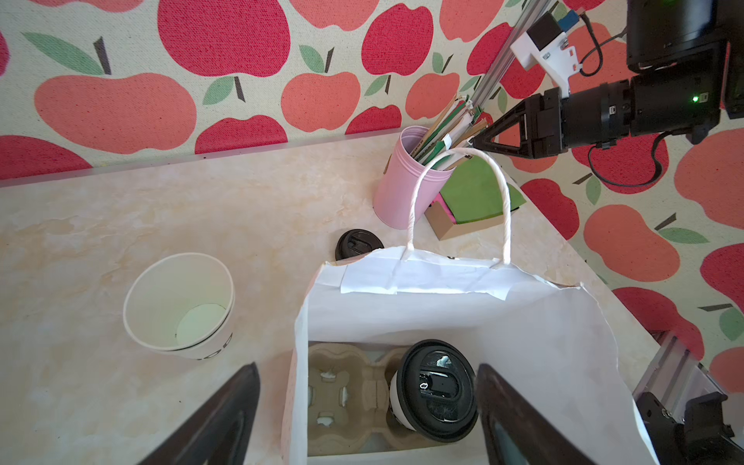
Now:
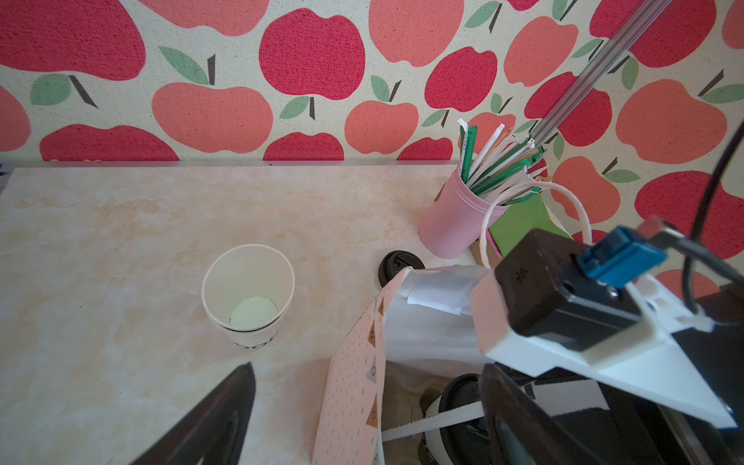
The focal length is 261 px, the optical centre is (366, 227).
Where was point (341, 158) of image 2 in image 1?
[284, 140]
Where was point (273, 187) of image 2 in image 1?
[210, 183]
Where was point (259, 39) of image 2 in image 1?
[155, 13]
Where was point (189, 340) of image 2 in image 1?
[133, 364]
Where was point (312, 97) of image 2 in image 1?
[236, 76]
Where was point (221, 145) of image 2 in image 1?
[139, 144]
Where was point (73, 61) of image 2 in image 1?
out of view
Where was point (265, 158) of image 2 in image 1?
[197, 151]
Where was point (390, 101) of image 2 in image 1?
[325, 72]
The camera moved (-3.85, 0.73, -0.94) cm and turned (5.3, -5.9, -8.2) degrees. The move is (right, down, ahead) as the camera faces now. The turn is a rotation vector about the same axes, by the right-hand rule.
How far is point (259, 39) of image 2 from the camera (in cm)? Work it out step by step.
Match in image 1: (155, 13)
Lens distortion: small, but non-square pixels can throw off triangulation
Estimated depth ~ 38.4 cm
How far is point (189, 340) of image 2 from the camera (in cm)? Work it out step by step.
Match in image 1: (133, 364)
Lens distortion: small, but non-square pixels can throw off triangulation
Estimated depth ~ 33.2 cm
